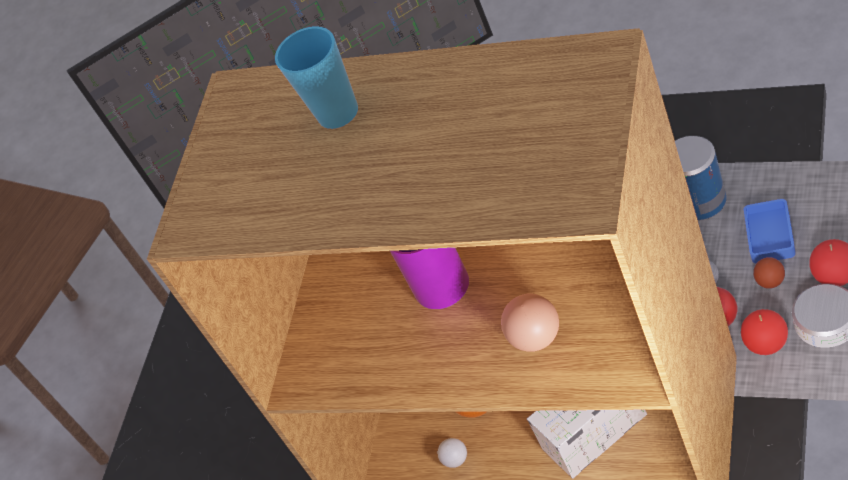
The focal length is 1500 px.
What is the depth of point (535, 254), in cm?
182.6
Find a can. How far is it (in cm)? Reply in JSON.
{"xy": [822, 315], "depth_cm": 197.6}
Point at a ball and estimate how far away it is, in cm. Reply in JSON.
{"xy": [530, 322], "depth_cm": 169.0}
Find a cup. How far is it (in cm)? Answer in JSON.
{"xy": [318, 75], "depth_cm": 154.7}
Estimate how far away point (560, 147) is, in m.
1.496
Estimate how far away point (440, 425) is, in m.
2.095
